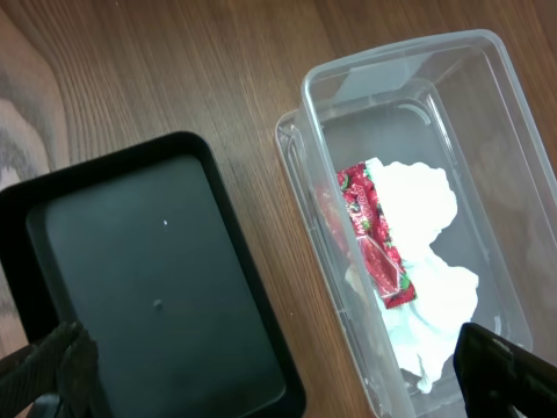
(1) From the middle of the image, which direction, right or left, should a sideways sweep go so that it meets the red wrapper on its way to the border?
[1] left
[2] right
Solution: [2] right
(2) Is the black tray at x=124, y=251 neither right of the centre nor in the exact middle of the photo?
[1] no
[2] yes
Solution: [2] yes
(3) If this photo were cut into a left photo and a right photo, which one, right or left, would the black tray at x=124, y=251 mostly be missing from?
[1] right
[2] left
Solution: [1] right
(4) Ignoring the half of the frame that the red wrapper is in, which half remains to look at, left or right?
[1] right
[2] left
Solution: [2] left
